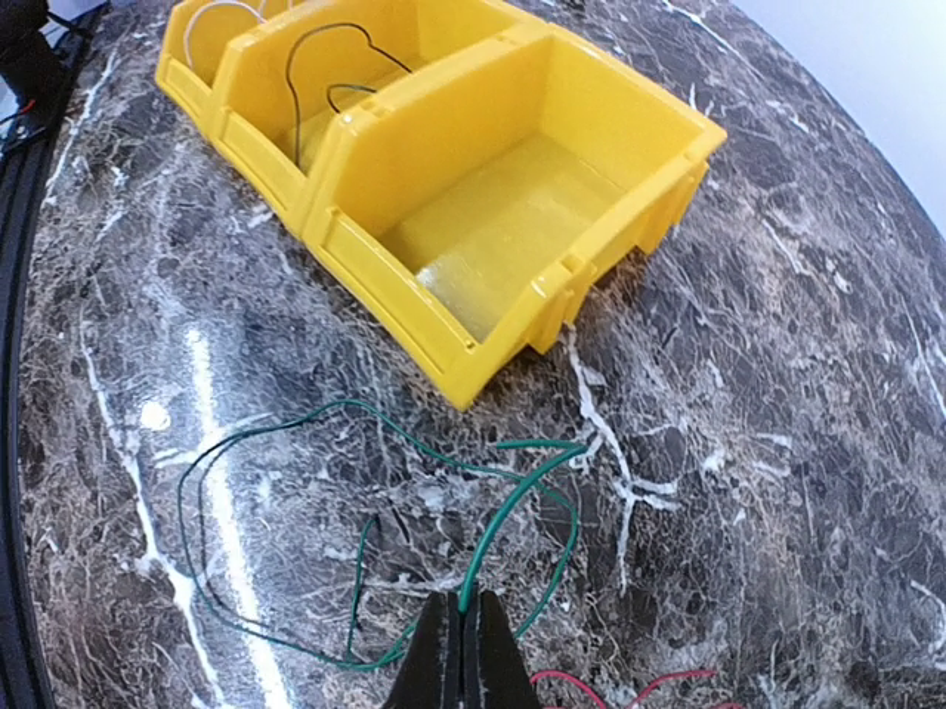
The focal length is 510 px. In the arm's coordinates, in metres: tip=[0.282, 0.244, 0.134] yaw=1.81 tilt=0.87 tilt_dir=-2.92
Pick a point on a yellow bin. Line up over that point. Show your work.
Yellow bin: at (467, 192)
Spot straight below the gripper: (458, 590)
Gap right in the picture ≈ 0.006 m
Gap up in the picture ≈ 0.212 m
Picture right, in the arm's axes = (cos(yaw), sin(yaw)) = (cos(1.81), sin(1.81)) = (-0.237, 0.972)
Picture up, in the arm's axes = (-sin(yaw), cos(yaw)) = (-0.972, -0.237)
Move = gap right × picture right + gap up × picture up = 0.006 × (-0.237, 0.972) + 0.212 × (-0.972, -0.237) = (-0.207, -0.044) m
Goal = tip + move = (0.282, 0.244) + (-0.207, -0.044) = (0.075, 0.200) m
Length of the move = √((-0.207)² + (-0.044)²) = 0.212 m
Lined up to begin with (within 0.02 m)? 0.212 ≥ 0.02, so no
